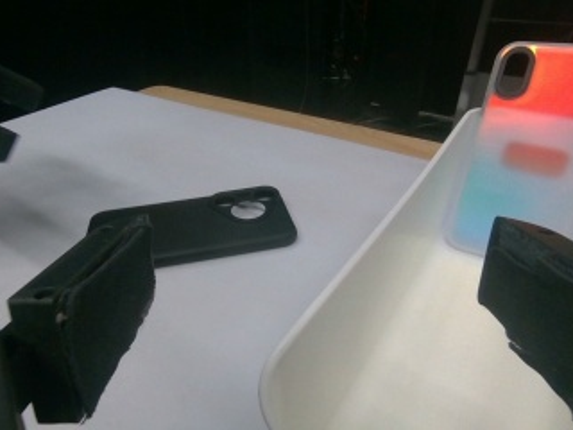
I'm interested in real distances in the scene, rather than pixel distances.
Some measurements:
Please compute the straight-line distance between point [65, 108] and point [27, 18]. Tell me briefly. Point [27, 18] lies at a distance from point [65, 108] of about 68.8cm.
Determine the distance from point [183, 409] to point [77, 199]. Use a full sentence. A straight line from point [183, 409] to point [77, 199] would be 24.8cm long.
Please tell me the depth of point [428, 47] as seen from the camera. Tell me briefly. The depth of point [428, 47] is 154.0cm.
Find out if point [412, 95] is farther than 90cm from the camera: Yes.
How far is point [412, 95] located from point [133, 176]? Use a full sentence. The vector from point [412, 95] to point [133, 176] has a length of 158.6cm.
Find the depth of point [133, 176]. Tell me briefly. The range from the camera to point [133, 176] is 40.0cm.
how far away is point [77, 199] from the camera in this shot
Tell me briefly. The distance from the camera to point [77, 199] is 36.4cm.
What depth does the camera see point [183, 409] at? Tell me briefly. Point [183, 409] has a depth from the camera of 19.9cm.
